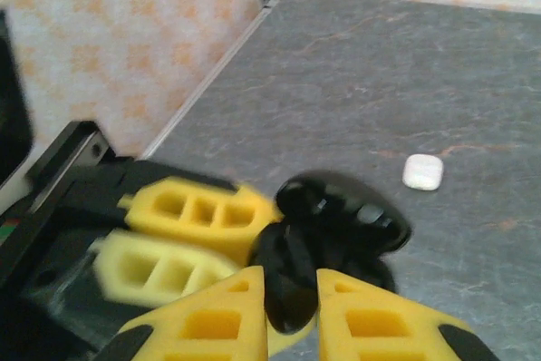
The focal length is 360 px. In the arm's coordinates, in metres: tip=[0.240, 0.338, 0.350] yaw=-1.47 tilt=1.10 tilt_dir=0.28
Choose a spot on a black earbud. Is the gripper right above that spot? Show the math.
Black earbud: at (288, 278)
Spot straight below the gripper: (295, 286)
Error right in the image ≈ -0.001 m
Error up in the image ≈ 0.001 m
Image right, in the arm's axes = (cos(yaw), sin(yaw)) = (cos(-1.47), sin(-1.47)) = (0.101, -0.995)
Image up, in the arm's axes = (-sin(yaw), cos(yaw)) = (0.995, 0.101)
Move = error right · image right + error up · image up = -0.001 · (0.101, -0.995) + 0.001 · (0.995, 0.101) = (0.001, 0.001) m
Target = tip + move = (0.240, 0.338) + (0.001, 0.001) = (0.241, 0.339) m
Length of the move = √(0.001² + 0.001²) = 0.001 m
Lined up (within 0.02 m)? 0.001 < 0.02, so yes
